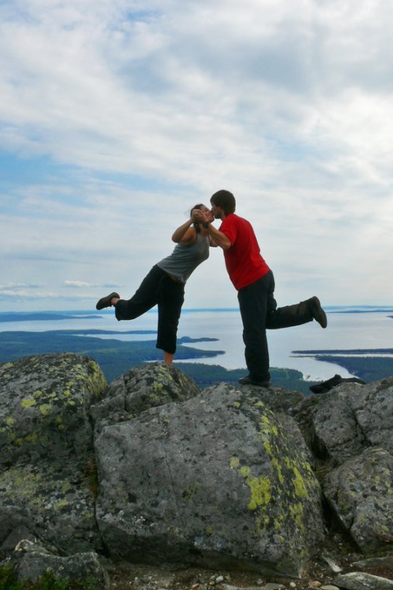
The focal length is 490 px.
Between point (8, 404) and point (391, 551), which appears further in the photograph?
point (8, 404)

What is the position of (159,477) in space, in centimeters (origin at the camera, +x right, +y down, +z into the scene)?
(-51, 249, 665)

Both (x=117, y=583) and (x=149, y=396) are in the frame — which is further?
(x=149, y=396)

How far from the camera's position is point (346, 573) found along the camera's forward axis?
618 centimetres

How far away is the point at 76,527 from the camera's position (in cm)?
691

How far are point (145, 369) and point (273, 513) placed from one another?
154 inches

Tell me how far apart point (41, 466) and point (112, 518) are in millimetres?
1985

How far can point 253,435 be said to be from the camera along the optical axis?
22.4ft

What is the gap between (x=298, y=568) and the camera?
614 cm

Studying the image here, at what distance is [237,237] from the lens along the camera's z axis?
1044 cm

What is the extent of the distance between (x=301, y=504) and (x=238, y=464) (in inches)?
48.4

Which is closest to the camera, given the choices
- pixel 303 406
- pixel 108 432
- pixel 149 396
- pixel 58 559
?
pixel 58 559

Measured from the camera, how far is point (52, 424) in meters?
8.23

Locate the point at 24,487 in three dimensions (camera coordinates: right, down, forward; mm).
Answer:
(-2675, 2991, 7577)

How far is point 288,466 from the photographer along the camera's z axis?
7.07 m

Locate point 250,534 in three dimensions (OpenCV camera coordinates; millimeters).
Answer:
(684, 3005, 6137)

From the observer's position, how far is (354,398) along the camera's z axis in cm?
970

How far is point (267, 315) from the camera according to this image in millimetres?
11420

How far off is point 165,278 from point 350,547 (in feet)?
21.0

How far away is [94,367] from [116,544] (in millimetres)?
3793

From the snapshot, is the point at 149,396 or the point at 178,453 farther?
the point at 149,396

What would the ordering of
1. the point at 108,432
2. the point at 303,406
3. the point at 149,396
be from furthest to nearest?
the point at 303,406
the point at 149,396
the point at 108,432

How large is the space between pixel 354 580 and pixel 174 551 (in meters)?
2.22
